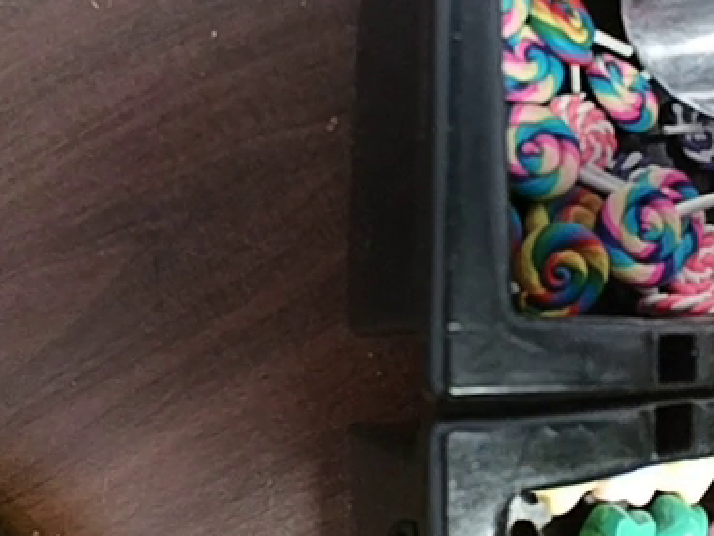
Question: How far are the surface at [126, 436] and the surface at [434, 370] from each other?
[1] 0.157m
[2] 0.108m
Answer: 1

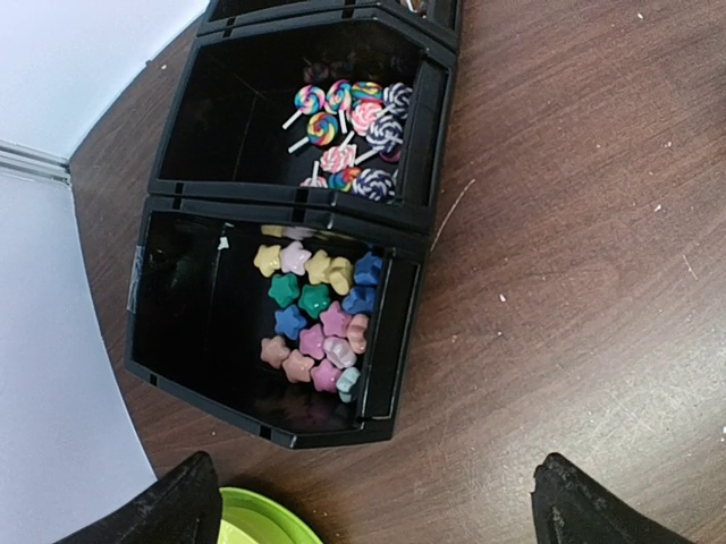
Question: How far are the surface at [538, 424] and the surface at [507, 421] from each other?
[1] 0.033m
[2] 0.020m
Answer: 2

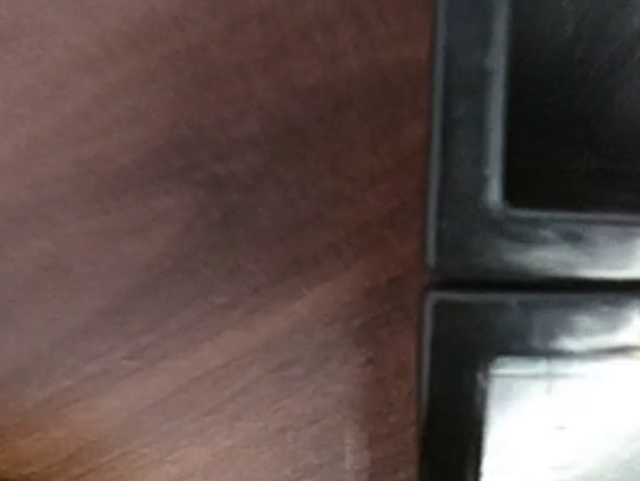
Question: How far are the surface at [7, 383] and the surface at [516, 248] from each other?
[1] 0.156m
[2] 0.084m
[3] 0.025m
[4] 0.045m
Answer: 1

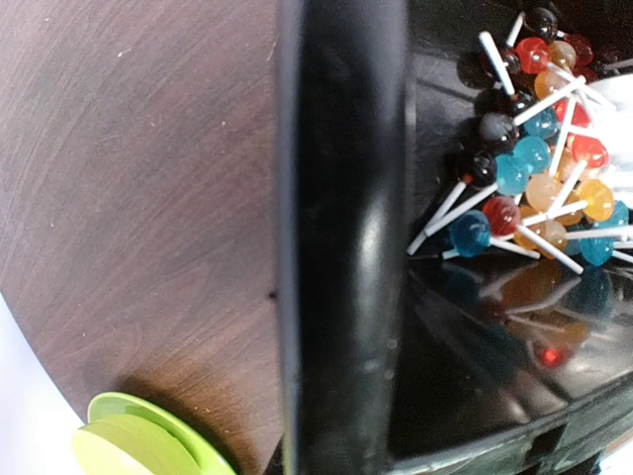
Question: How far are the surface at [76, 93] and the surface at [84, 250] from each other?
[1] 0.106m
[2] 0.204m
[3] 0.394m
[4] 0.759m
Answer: 1

